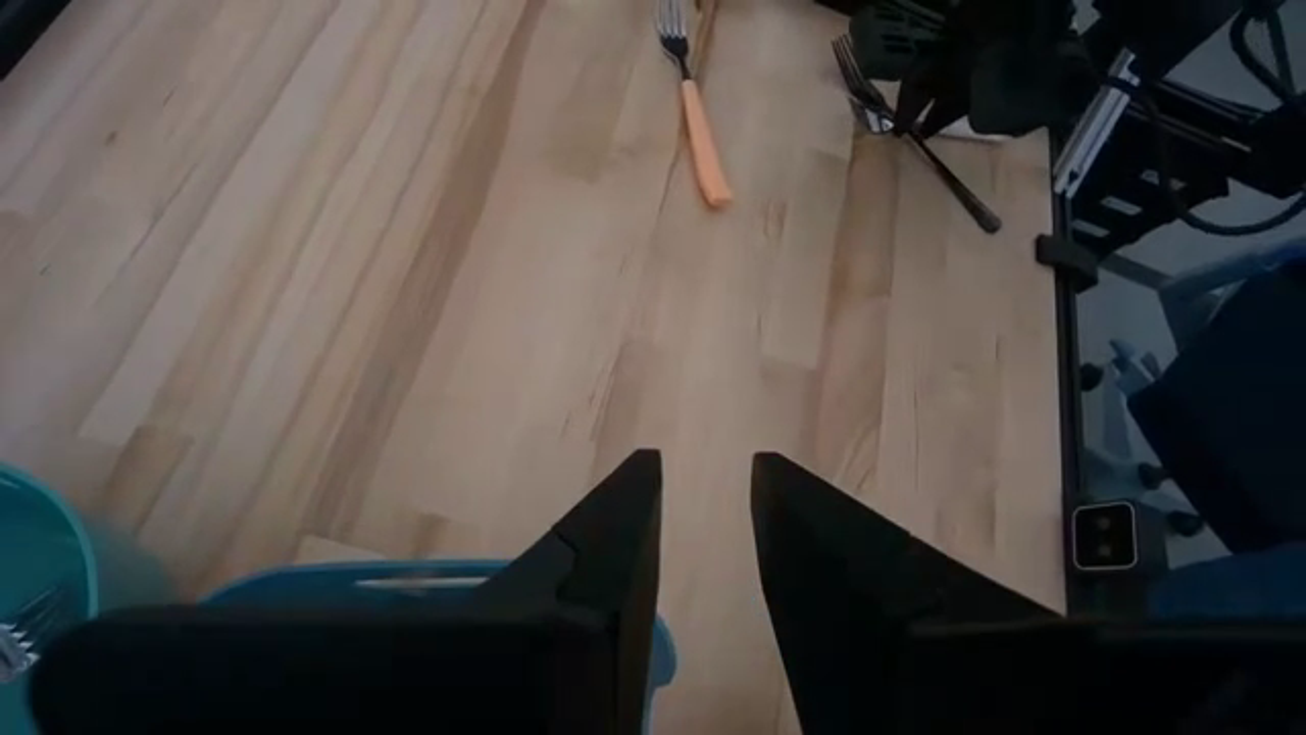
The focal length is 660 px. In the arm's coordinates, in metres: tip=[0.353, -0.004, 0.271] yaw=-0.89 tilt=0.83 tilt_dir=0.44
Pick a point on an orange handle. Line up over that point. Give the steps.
Orange handle: at (709, 172)
Spot straight below the gripper: (545, 628)
Error right in the image ~ 0.091 m
Error up in the image ~ 0.310 m
Image right, in the arm's axes = (cos(yaw), sin(yaw)) = (cos(-0.89), sin(-0.89)) = (0.629, -0.777)
Image up, in the arm's axes = (-sin(yaw), cos(yaw)) = (0.777, 0.629)
Move = error right * image right + error up * image up = 0.091 * (0.629, -0.777) + 0.310 * (0.777, 0.629) = (0.298, 0.124) m
Goal = tip + move = (0.353, -0.004) + (0.298, 0.124) = (0.651, 0.120) m
Distance to move = sqrt(0.298**2 + 0.124**2) = 0.323 m
Lined up already (within 0.02 m)? 0.323 >= 0.02, so no
